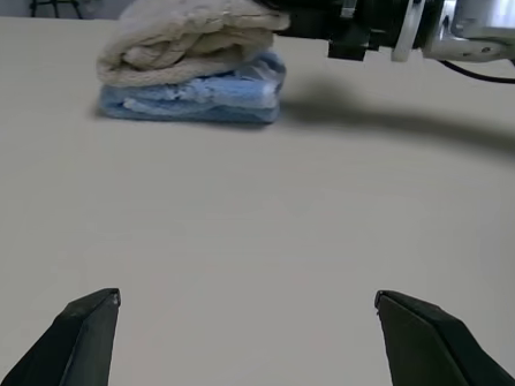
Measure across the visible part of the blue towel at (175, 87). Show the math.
Physical size ≈ 16.9 cm
Opposite edges: (104, 87), (280, 87)
Apparent size = 280 - 104 = 176 px
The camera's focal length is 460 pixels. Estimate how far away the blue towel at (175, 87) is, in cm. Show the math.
Distance = focal length × physical size / apparent size = 460 × 16.9 / 176 = 44.2 cm
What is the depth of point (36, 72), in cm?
57.4
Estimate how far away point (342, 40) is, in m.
0.36
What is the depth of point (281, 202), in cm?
33.8
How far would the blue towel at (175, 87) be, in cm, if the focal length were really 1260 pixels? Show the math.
Distance = focal length × physical size / apparent size = 1260 × 16.9 / 176 = 121.0 cm
